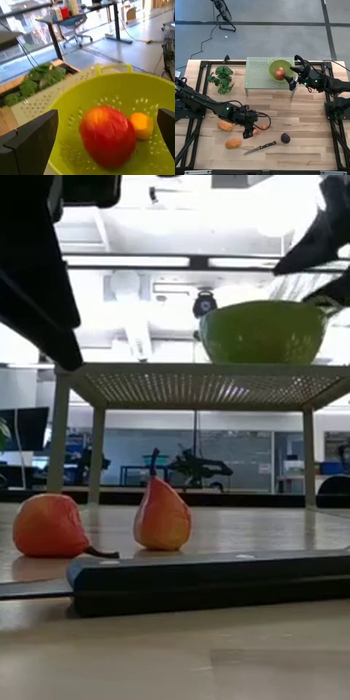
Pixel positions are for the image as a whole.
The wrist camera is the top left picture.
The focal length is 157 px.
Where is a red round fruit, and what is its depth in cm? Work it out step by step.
Location: (107, 135)
Endpoints: (86, 114), (129, 157)
Span in the image = sqrt((129 - 86)**2 + (157 - 114)**2) = 61 px
Actual span ~ 6.2 cm
Depth = focal length * actual span / span in the image = 157 * 6.2 / 61 = 16.0 cm
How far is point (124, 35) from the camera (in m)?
3.560
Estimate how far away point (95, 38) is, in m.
3.677
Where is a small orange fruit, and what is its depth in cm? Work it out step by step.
Location: (141, 125)
Endpoints: (138, 112), (148, 139)
Span in the image = sqrt((148 - 138)**2 + (139 - 112)**2) = 29 px
Actual span ~ 3.2 cm
Depth = focal length * actual span / span in the image = 157 * 3.2 / 29 = 17.3 cm
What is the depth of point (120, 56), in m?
2.729
